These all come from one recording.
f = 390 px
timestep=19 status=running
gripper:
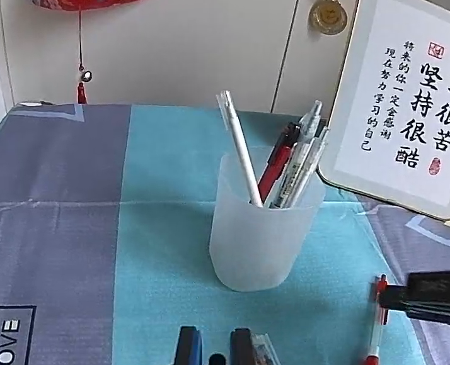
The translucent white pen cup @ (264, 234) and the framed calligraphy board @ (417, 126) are 25.3 centimeters apart.
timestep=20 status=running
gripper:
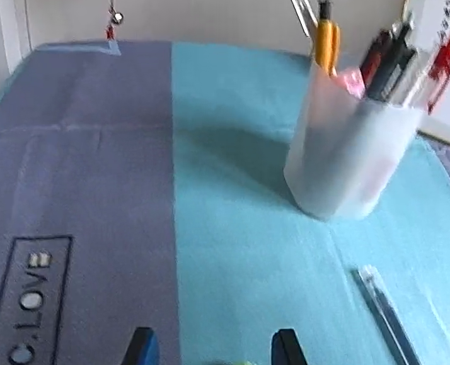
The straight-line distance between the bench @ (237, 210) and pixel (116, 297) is 9.9 centimeters.
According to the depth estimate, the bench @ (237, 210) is 25.2 centimeters from the camera.
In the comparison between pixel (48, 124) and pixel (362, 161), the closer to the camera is pixel (362, 161).
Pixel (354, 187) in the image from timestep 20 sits 23.8 centimeters from the camera.
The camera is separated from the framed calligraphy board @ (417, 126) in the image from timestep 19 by 39.4 centimeters.
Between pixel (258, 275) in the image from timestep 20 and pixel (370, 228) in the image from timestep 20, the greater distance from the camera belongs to pixel (370, 228) in the image from timestep 20.
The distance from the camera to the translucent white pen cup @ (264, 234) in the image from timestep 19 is 25.9 centimeters.
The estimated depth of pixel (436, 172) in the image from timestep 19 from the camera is 40.1 centimeters.
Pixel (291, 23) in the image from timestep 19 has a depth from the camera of 64.4 centimeters.
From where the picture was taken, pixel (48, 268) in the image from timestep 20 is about 19.9 centimeters away.
